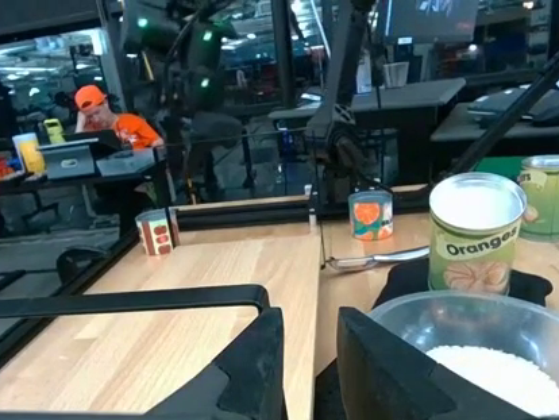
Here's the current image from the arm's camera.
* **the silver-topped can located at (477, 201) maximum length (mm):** 95
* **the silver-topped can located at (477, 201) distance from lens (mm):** 333
